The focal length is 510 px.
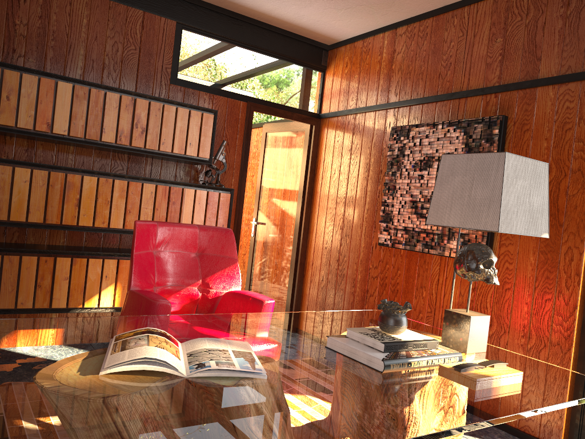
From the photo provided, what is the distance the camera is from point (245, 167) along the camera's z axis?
4113 millimetres

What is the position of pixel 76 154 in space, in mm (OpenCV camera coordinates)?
(-1451, -435, 3401)

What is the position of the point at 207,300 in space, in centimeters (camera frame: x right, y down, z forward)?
(-46, 44, 273)

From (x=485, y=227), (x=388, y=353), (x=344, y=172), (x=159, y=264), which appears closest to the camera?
(x=388, y=353)

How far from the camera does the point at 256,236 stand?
496cm

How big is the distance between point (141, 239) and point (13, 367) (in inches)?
51.7

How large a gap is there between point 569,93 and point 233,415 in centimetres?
251

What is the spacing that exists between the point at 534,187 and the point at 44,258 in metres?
2.69

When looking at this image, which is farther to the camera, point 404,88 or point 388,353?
point 404,88

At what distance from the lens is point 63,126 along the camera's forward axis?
305cm

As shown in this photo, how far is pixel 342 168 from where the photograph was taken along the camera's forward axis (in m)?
4.20

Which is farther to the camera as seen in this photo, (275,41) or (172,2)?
(275,41)

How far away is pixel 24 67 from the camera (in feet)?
9.61

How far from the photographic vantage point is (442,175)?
1927mm

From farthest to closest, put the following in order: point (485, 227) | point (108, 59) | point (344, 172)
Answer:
1. point (344, 172)
2. point (108, 59)
3. point (485, 227)

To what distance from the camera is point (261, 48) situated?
412 centimetres

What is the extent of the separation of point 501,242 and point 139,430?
2500mm

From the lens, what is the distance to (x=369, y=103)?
3988 millimetres

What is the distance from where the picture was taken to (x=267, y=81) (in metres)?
4.20

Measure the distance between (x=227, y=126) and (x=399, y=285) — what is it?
1.80 m

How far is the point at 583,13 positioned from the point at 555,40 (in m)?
0.17

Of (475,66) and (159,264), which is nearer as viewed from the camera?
(159,264)

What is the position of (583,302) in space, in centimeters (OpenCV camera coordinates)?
(149, 42, 260)
